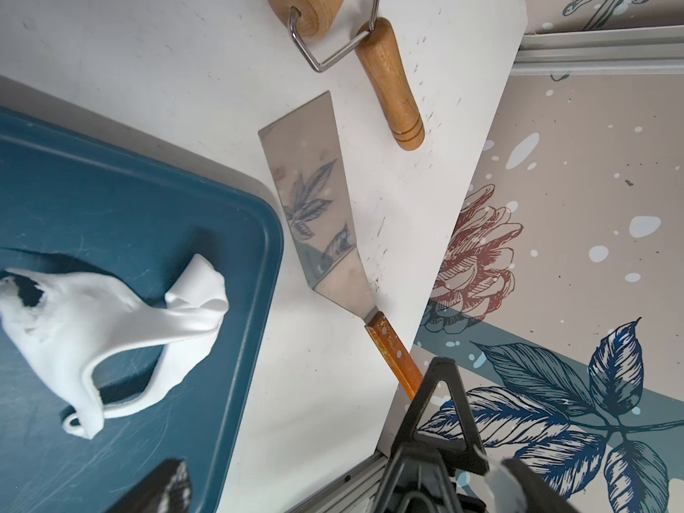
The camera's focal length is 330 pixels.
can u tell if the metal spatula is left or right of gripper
left
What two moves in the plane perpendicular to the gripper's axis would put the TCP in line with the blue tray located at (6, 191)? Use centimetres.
left 13.3 centimetres, up 6.1 centimetres
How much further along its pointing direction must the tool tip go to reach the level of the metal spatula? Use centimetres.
~19.6 centimetres
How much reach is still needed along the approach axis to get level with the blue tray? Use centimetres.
~6.8 centimetres
